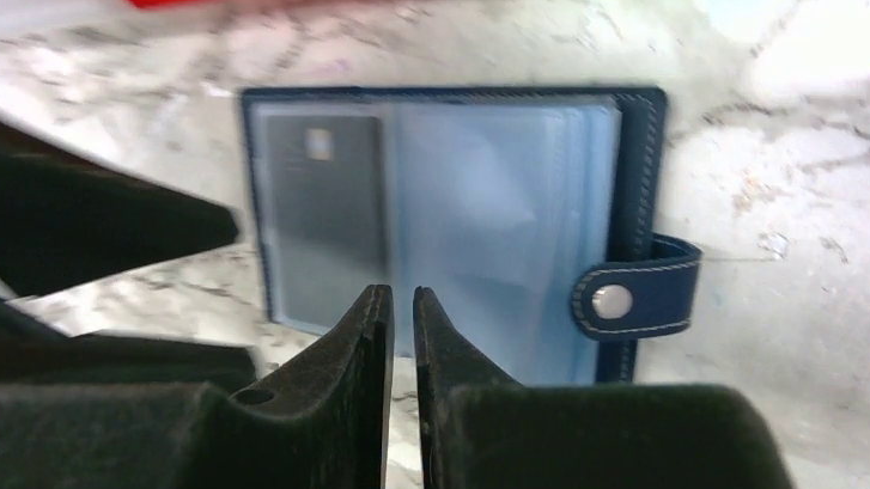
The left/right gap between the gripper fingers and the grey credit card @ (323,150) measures 30 millimeters to the left.
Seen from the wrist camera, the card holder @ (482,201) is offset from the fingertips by 24 millimeters to the right.
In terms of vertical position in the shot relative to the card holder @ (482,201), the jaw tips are further down.
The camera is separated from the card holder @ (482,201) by 158 millimeters.
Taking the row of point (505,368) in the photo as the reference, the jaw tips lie above it.
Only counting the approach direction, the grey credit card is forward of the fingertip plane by 63 millimeters.
